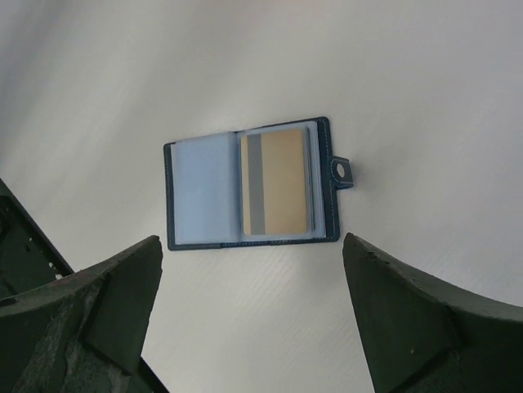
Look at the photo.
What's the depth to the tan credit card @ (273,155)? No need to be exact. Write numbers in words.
two hundred seventy millimetres
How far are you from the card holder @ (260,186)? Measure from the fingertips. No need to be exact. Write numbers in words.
one hundred twenty-six millimetres
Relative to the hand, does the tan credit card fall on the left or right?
right
